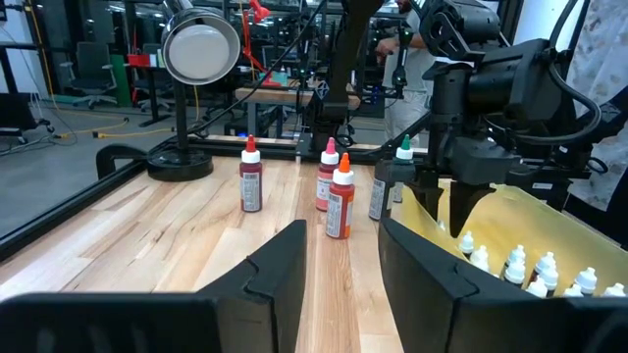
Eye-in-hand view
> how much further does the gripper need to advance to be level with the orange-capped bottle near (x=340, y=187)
Around 29.7 centimetres forward.
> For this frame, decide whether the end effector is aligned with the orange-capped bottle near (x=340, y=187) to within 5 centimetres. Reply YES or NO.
NO
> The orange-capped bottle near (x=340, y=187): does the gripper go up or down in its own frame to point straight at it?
You'd move down.
